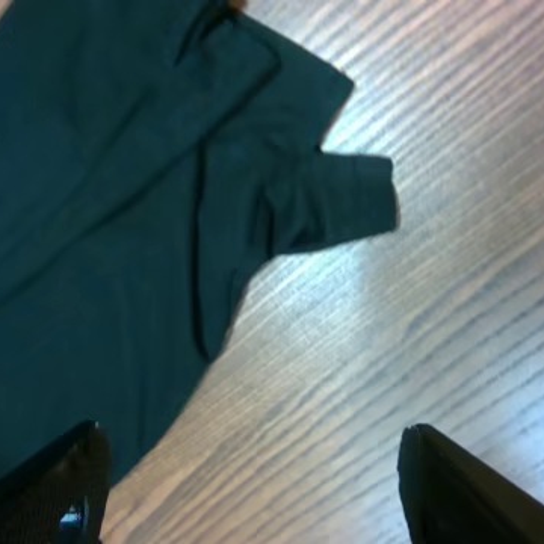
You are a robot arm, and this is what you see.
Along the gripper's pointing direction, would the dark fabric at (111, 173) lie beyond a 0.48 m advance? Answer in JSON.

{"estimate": false}

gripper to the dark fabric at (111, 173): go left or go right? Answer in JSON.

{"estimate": "left"}

